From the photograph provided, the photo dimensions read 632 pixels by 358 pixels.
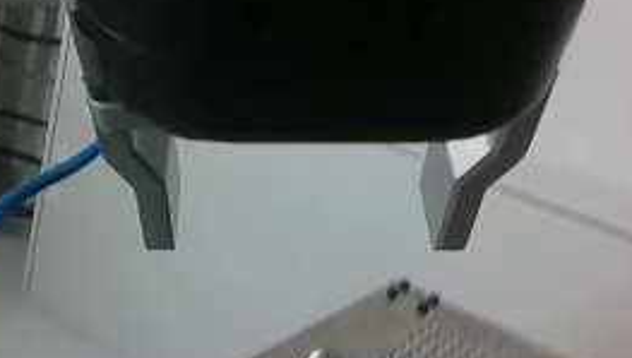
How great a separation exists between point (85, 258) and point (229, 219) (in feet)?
1.37

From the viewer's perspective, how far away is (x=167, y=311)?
4.866 ft

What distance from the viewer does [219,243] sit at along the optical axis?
1.39 meters

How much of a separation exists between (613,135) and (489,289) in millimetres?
353

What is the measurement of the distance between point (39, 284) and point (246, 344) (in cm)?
58.4

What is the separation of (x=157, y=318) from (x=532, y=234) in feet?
2.59

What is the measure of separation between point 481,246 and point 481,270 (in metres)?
0.04

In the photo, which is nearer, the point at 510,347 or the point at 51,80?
the point at 510,347

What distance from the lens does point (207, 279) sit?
4.650 ft

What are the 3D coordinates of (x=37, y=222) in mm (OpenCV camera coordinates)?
(-644, 100, 1640)

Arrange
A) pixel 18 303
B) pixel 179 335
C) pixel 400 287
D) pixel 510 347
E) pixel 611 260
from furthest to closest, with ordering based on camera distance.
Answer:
pixel 18 303 > pixel 179 335 > pixel 611 260 > pixel 400 287 > pixel 510 347

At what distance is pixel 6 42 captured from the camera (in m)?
1.86

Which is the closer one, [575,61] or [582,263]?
[582,263]

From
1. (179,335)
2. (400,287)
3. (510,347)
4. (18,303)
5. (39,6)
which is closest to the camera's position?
(510,347)

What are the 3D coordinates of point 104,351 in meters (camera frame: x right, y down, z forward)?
(-0.472, 0.388, 1.592)

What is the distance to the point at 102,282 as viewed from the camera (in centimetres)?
156.3

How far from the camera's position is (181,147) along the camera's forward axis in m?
1.40

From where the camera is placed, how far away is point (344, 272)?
1260mm

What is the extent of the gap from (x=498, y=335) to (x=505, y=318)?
0.50 m

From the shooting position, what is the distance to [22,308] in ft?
5.47

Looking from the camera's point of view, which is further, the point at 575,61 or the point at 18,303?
the point at 18,303

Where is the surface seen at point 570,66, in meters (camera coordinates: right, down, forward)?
(0.426, -0.189, 1.281)

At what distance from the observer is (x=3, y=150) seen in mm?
1910
